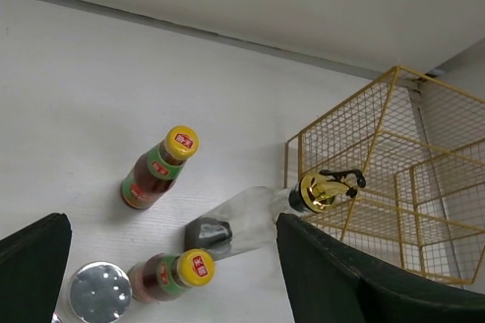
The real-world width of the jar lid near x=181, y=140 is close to 3.4 centimeters.
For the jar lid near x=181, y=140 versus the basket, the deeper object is the basket.
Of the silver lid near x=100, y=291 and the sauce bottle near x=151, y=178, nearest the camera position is the silver lid.
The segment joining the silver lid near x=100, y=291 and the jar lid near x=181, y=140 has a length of 16.1 centimeters.
